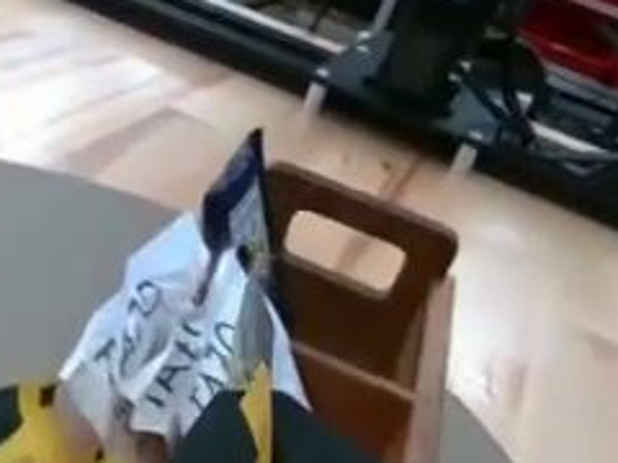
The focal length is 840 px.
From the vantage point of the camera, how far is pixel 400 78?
1.880ft

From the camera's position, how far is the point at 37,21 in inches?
21.98

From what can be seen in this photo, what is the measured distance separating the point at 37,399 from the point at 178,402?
32 mm

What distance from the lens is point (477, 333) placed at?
37.8cm

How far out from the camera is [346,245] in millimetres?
410

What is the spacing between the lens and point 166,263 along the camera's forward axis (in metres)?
0.187

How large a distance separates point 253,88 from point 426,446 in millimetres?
405

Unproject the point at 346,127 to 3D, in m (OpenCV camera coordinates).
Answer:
(0.022, -0.068, 0.567)

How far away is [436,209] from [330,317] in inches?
8.26

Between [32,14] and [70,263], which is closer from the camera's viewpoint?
[70,263]

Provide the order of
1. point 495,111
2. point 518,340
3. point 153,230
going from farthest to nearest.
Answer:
point 495,111, point 518,340, point 153,230

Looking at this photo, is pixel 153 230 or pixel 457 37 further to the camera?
pixel 457 37

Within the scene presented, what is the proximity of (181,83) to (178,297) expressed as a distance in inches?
14.84

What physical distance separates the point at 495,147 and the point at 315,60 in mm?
151

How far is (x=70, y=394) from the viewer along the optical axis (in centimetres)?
14.9

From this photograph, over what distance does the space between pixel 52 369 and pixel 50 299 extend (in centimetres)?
3.8

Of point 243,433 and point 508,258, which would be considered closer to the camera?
point 243,433

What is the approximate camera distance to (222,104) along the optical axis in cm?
53.2

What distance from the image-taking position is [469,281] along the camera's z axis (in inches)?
16.60

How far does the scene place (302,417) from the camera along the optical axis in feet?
0.310

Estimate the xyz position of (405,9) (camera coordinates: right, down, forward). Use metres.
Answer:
(0.059, -0.143, 0.564)

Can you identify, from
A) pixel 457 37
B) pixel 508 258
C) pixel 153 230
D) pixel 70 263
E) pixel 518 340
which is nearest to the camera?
pixel 70 263

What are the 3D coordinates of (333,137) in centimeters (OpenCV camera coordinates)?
(1.3, -5.9, 54.5)
